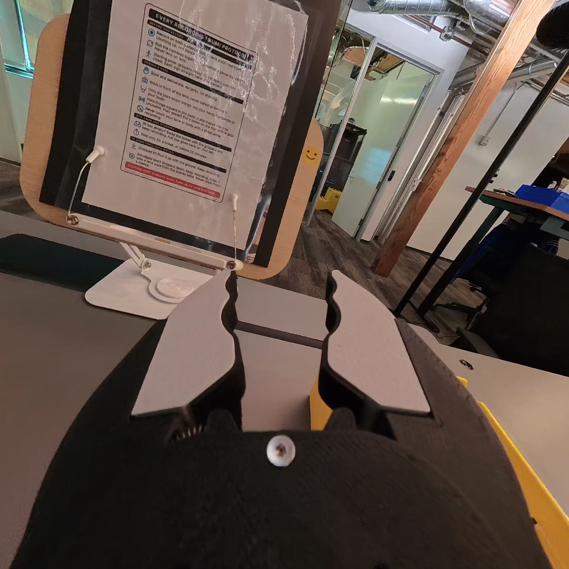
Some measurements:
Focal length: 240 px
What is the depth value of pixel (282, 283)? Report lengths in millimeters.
Close to 2103 millimeters.
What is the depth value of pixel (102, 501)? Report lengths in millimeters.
Close to 43 millimeters.
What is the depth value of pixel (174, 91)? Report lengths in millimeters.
Close to 284 millimeters.
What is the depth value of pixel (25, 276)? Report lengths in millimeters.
Close to 368 millimeters.
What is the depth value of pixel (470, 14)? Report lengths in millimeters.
Close to 2104 millimeters.
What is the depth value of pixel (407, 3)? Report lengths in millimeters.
Close to 2388 millimeters.
